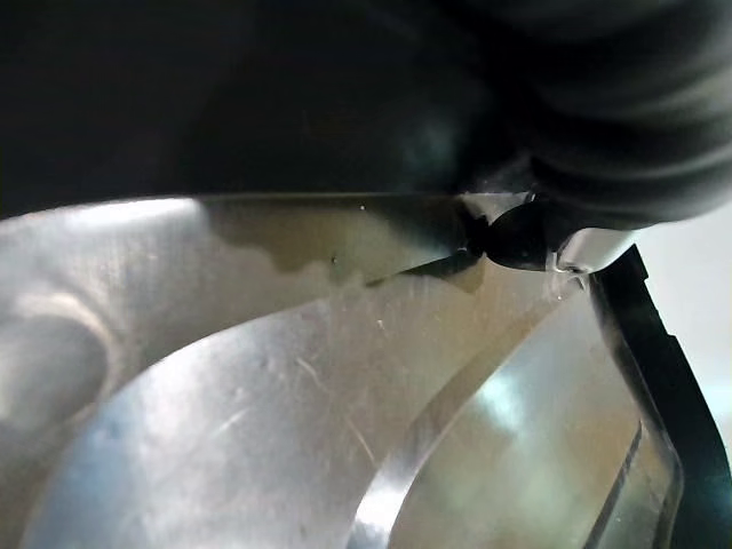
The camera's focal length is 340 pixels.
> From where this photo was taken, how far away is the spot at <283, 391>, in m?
0.083 m
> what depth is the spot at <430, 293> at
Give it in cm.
10.3 cm
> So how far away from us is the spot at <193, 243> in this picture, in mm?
65 mm
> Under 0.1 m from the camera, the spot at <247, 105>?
yep
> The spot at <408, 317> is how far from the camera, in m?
0.102 m
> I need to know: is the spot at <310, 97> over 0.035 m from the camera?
yep
